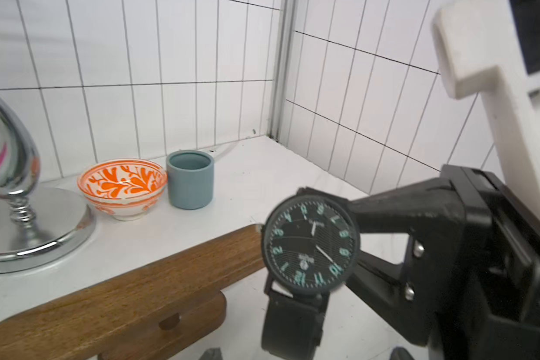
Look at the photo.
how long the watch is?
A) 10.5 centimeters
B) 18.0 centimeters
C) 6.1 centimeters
C
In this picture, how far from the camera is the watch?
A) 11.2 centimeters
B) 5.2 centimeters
A
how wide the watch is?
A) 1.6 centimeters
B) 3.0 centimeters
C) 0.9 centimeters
B
